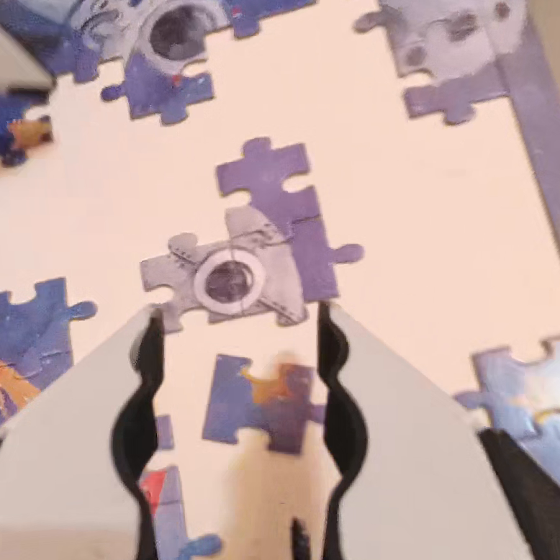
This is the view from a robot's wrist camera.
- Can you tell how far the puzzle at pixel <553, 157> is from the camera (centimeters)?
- Looks like 19.3 centimeters.
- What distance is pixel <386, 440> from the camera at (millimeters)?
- 89 millimeters or so.
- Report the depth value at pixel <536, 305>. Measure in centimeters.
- 17.7 centimeters or so.
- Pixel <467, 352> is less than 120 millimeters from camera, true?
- No
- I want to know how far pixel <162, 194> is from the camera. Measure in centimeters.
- Estimated at 20.7 centimeters.
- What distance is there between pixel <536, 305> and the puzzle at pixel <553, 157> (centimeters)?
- Around 4.9 centimeters.
